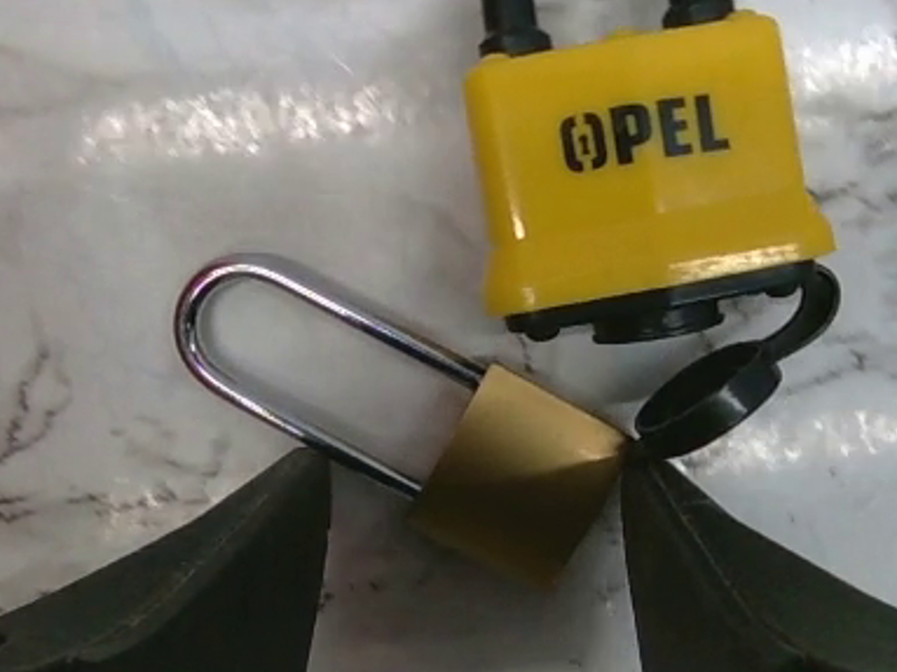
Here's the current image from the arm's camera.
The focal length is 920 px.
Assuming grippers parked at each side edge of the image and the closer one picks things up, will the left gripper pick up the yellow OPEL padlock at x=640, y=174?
no
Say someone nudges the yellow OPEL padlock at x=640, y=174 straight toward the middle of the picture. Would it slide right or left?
left
